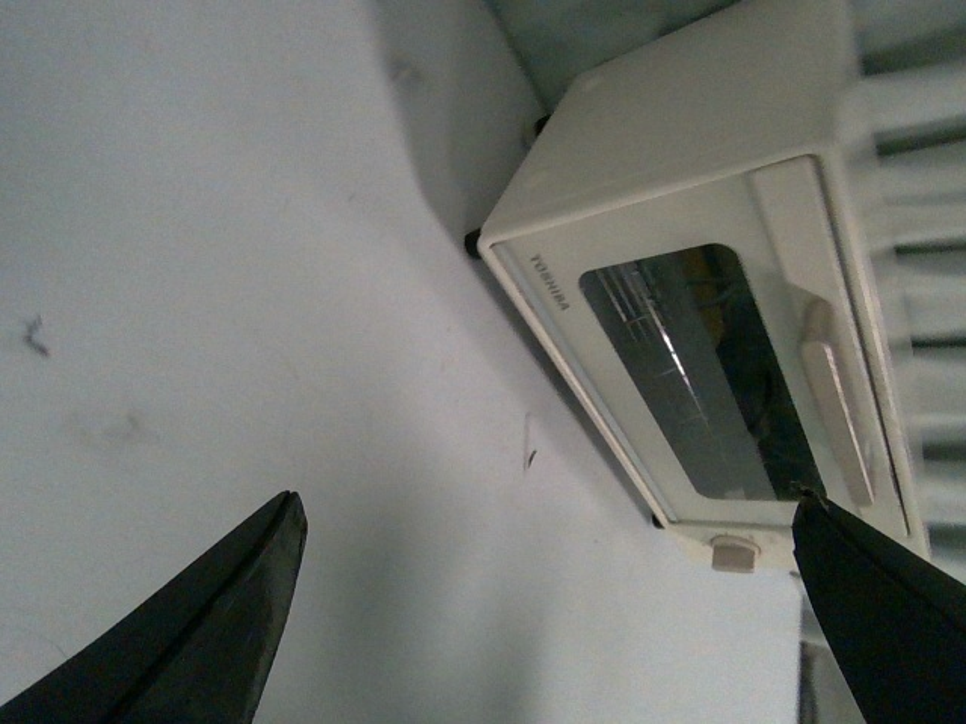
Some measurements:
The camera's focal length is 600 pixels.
Input: how far in front of the tool tip is the handle near 820,361, along the approach
Use inches. Tell me briefly.
Output: The approach depth from the fingertips to the handle near 820,361 is about 6.1 in.
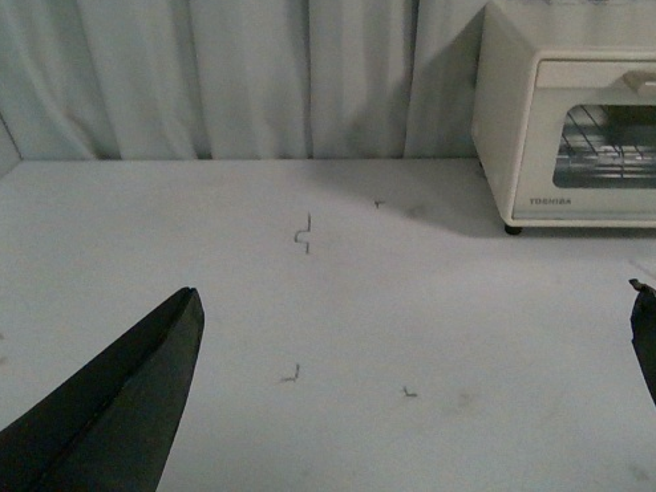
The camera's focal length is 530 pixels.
Input: how far in front of the tool tip is the handle near 648,84, along the approach
Use inches. Tell me briefly.
Output: The approach depth from the fingertips to the handle near 648,84 is about 12.9 in.
